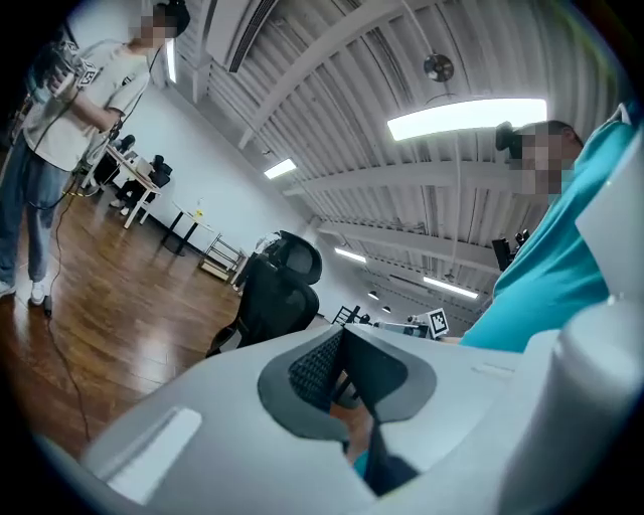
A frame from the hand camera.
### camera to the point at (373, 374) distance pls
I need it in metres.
about 0.069 metres

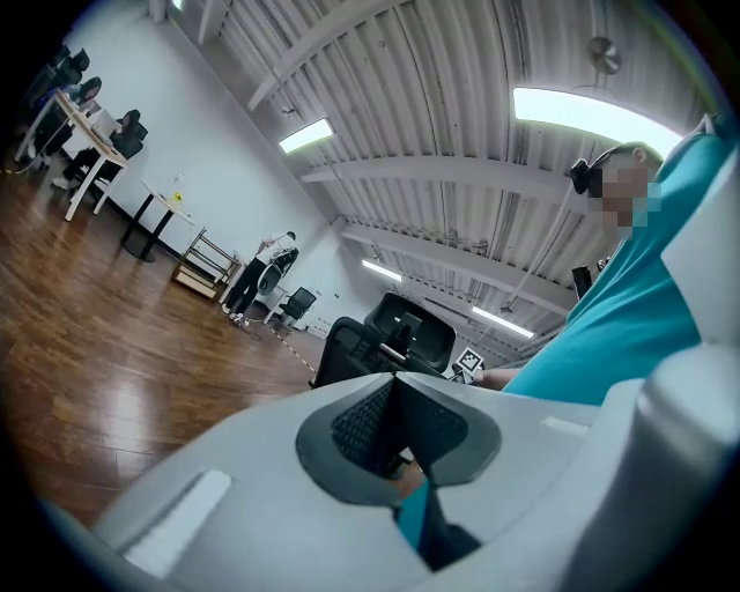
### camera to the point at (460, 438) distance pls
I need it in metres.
about 0.050 metres

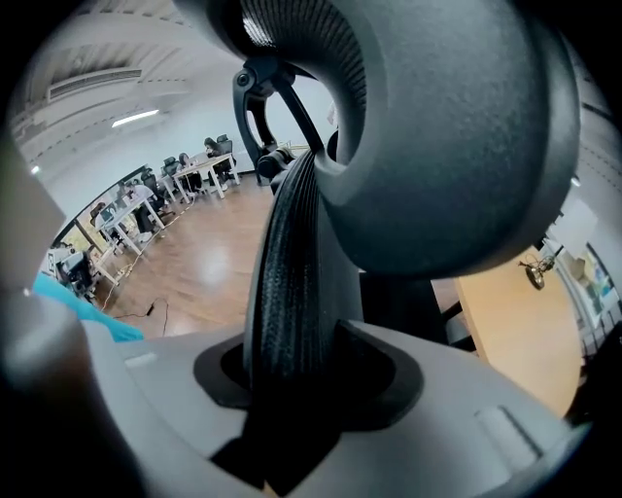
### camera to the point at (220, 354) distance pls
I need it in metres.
about 0.054 metres

